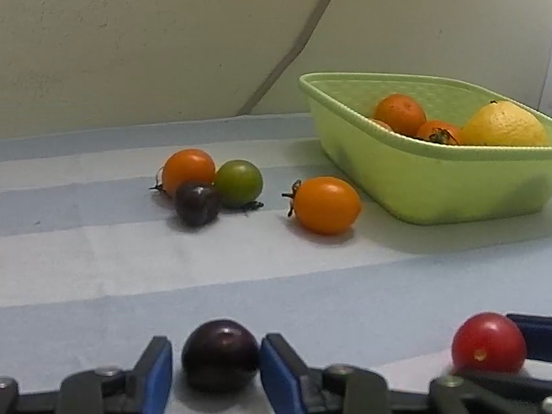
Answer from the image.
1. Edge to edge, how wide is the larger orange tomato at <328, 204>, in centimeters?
about 3.9 cm
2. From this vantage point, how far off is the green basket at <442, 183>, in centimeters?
about 25.5 cm
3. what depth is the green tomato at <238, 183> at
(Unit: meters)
about 0.278 m
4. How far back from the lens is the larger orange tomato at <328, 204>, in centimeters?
about 25.4 cm
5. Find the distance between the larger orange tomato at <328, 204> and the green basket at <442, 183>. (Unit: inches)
about 2.7 in
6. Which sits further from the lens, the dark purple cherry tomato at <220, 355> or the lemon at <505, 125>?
the lemon
